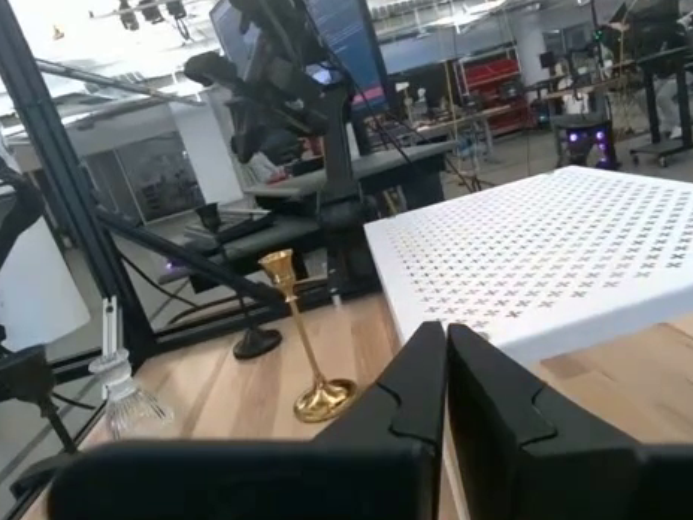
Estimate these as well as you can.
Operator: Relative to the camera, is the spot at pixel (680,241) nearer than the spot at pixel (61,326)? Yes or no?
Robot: yes
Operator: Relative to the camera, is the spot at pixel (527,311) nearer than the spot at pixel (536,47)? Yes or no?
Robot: yes
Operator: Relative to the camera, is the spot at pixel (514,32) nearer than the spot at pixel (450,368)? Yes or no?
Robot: no
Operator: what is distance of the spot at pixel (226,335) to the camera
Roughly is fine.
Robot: 78 cm
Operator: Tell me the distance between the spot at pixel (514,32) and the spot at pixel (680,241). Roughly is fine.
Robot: 461 cm
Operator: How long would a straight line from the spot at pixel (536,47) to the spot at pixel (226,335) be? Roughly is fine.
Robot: 438 cm
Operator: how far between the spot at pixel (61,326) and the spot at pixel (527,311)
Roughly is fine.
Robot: 430 cm
